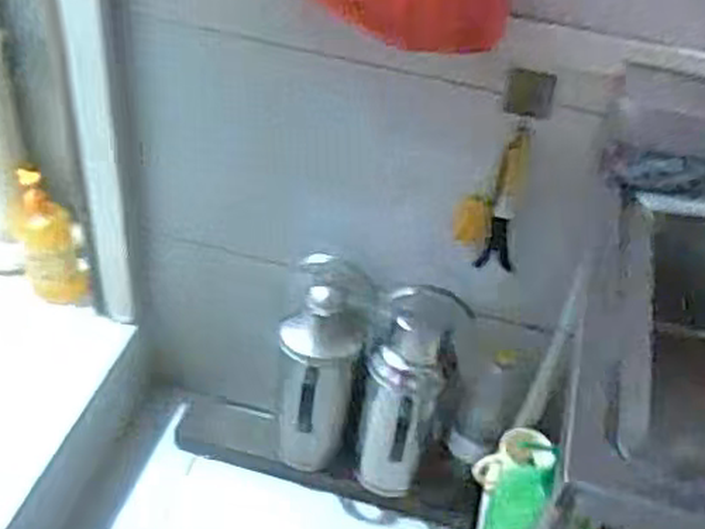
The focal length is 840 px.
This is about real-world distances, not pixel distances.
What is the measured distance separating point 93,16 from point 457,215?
0.654 m

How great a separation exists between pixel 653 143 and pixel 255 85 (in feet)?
1.896

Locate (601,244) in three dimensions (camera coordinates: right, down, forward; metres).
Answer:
(0.356, -0.023, 1.239)

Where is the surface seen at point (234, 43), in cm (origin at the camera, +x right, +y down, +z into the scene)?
(-17.4, -31.6, 126.0)

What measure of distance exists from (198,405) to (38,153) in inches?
22.29

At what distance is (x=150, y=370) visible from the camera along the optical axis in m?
1.639

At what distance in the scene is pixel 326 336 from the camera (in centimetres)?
142.5

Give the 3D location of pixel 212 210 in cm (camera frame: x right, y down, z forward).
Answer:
(-25.1, -9.0, 149.2)

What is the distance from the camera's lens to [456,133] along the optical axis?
4.158ft

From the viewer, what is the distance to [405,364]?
140.6 cm

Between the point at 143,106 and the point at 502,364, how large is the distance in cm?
74.8

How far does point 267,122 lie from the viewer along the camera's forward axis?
1.352 m

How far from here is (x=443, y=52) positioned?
1.146m

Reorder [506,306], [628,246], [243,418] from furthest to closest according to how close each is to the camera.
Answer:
[243,418] > [506,306] > [628,246]

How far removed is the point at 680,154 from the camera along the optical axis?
1147 mm

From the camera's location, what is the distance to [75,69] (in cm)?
144.7

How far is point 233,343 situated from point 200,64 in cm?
54.4

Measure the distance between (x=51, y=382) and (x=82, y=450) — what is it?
0.184 metres

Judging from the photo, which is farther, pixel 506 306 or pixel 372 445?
pixel 372 445

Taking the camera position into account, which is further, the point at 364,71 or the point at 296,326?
the point at 296,326

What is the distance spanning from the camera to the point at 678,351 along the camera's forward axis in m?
1.193

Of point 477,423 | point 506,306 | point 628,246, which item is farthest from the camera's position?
point 477,423

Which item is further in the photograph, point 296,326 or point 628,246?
point 296,326
